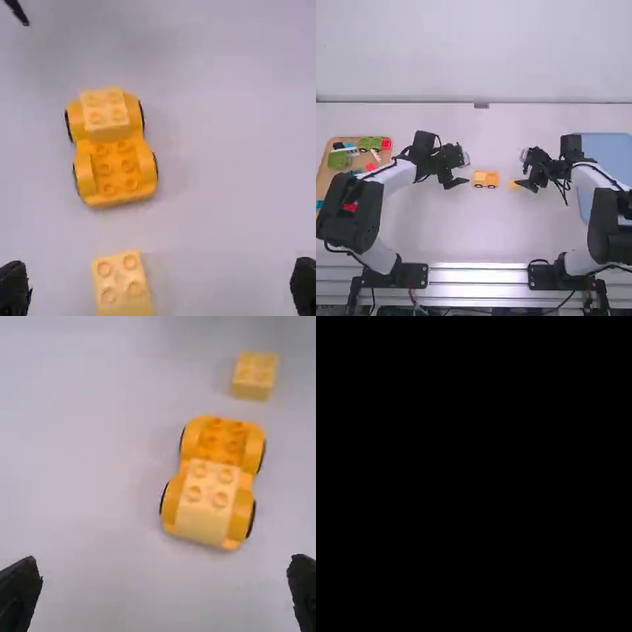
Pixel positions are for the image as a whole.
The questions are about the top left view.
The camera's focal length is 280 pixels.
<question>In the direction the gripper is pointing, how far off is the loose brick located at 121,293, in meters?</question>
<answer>0.049 m</answer>
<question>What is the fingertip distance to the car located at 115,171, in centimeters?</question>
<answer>11.4 cm</answer>
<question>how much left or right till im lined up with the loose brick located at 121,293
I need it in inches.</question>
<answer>0.9 in to the left</answer>
